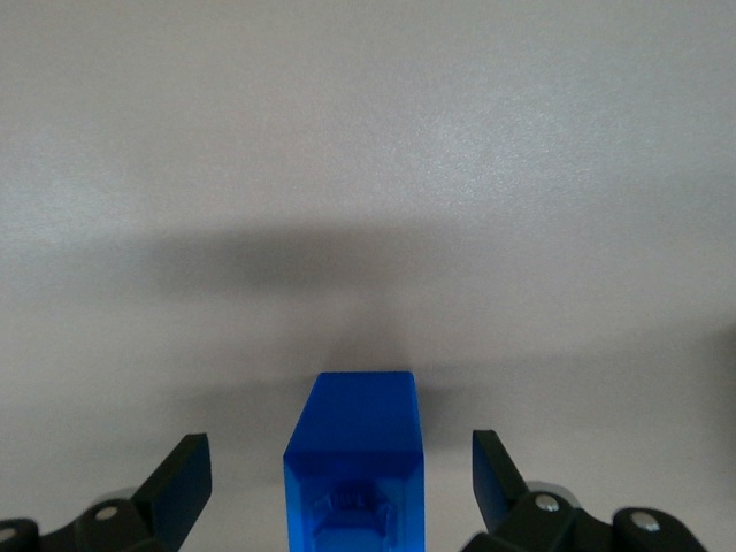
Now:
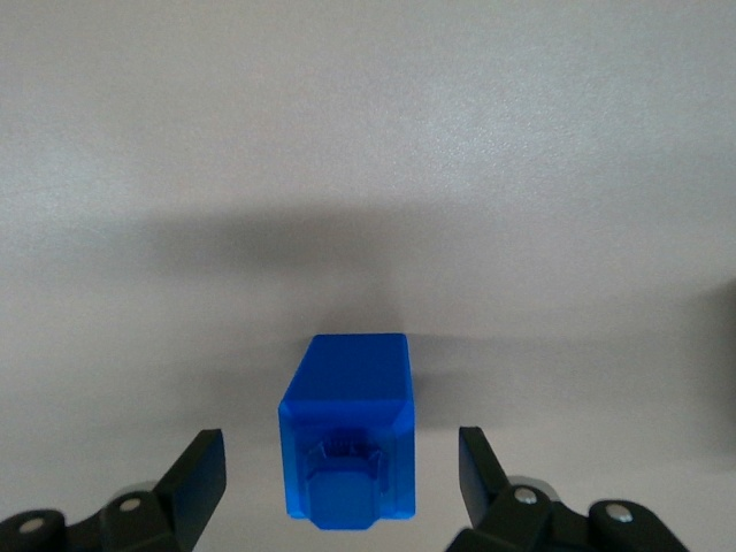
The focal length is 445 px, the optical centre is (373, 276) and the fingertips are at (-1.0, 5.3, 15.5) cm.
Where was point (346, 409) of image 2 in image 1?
[354, 459]
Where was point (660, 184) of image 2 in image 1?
[664, 209]
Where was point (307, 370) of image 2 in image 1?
[313, 412]
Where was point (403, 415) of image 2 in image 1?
[411, 465]
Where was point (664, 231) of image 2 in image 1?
[668, 259]
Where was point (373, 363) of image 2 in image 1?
[380, 406]
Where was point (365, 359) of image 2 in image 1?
[371, 400]
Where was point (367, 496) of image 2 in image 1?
out of view
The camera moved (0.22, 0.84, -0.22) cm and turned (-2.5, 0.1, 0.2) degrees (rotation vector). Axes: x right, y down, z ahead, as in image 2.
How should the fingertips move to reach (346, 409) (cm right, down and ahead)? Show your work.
In image 1: (354, 459)
Lens distortion: small
Corrected for the turn = (354, 459) rotated by (2.5, -0.1, -0.2) degrees = (354, 437)
Shift in y = 437 - 409 = 28 px
Pixels from centre = 437 - 276 = 161 px
Depth = (focal length * move down - pixels from centre * move ahead) / shift = (445 * 0.84 - 161 * (-0.22)) / 28 = (373.8 - (-35.42)) / 28 = 409.22 / 28 = 14.6 cm
Right of the camera = (x - centre x) * depth / focal length = (346 - 373) * 14.6 / 445 = -0.9 cm
Down from the camera = (y - centre y) * depth / focal length = (409 - 276) * 14.6 / 445 = 4.4 cm
Offset = (right, down, depth) - fingertips = (-0.9, 4.4, 14.6) - (-1.0, 5.3, 15.5) = (0.1, -0.9, -0.9) cm
If I closed now, would that point be between the fingertips? maybe
